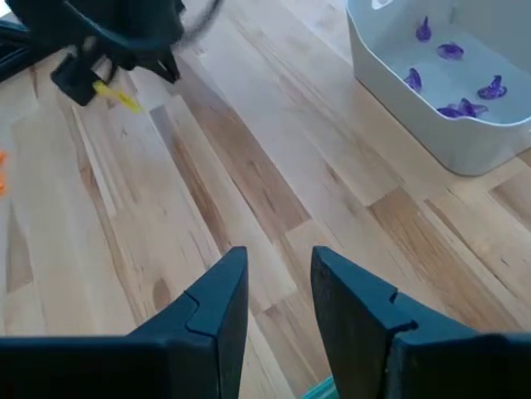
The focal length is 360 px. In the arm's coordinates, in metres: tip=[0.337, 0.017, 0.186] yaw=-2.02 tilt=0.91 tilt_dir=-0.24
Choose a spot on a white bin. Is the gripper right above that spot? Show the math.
White bin: pixel (527, 39)
Going straight down, the gripper lands at: (330, 348)
Error right in the image ≈ 0.209 m
Error up in the image ≈ 0.254 m
Image right, in the arm's axes = (cos(yaw), sin(yaw)) = (cos(-2.02), sin(-2.02)) = (-0.434, -0.901)
Image up, in the arm's axes = (-sin(yaw), cos(yaw)) = (0.901, -0.434)
Move = error right × image right + error up × image up = 0.209 × (-0.434, -0.901) + 0.254 × (0.901, -0.434) = (0.138, -0.299) m
Goal = tip + move = (0.337, 0.017) + (0.138, -0.299) = (0.475, -0.282) m
Distance to move = √(0.138² + (-0.299)²) = 0.329 m
Lined up (within 0.02 m)? 0.329 ≥ 0.02, so no
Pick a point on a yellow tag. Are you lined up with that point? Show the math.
Yellow tag: pixel (124, 98)
Going straight down, the gripper lands at: (330, 348)
Error right in the image ≈ -0.225 m
Error up in the image ≈ 0.304 m
Image right, in the arm's axes = (cos(yaw), sin(yaw)) = (cos(-2.02), sin(-2.02)) = (-0.434, -0.901)
Image up, in the arm's axes = (-sin(yaw), cos(yaw)) = (0.901, -0.434)
Move = error right × image right + error up × image up = -0.225 × (-0.434, -0.901) + 0.304 × (0.901, -0.434) = (0.372, 0.071) m
Goal = tip + move = (0.337, 0.017) + (0.372, 0.071) = (0.709, 0.088) m
Distance to move = √(0.372² + 0.071²) = 0.379 m
Lined up (within 0.02 m)? 0.379 ≥ 0.02, so no
